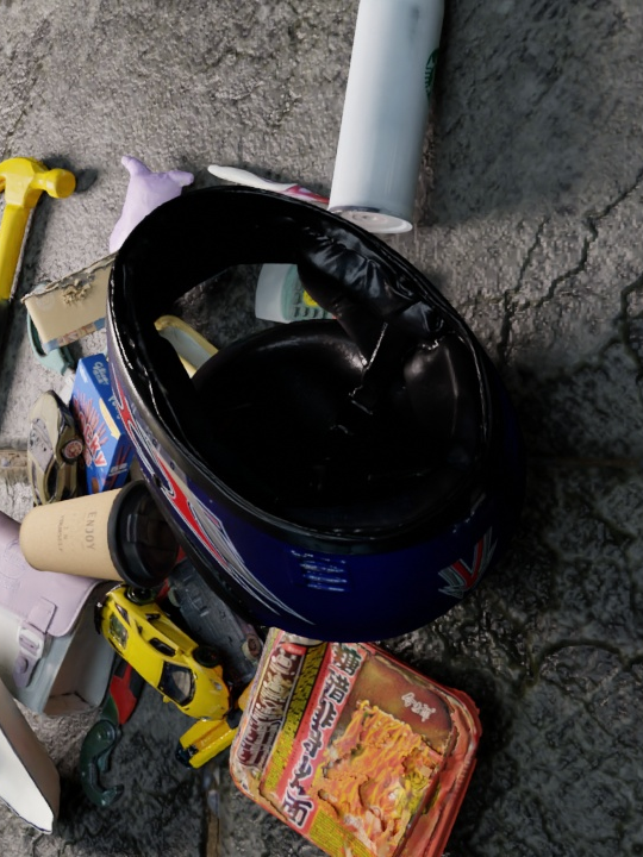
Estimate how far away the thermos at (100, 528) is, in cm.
95.9
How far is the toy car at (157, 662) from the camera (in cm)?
95.2
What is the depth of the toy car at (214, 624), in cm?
95.0
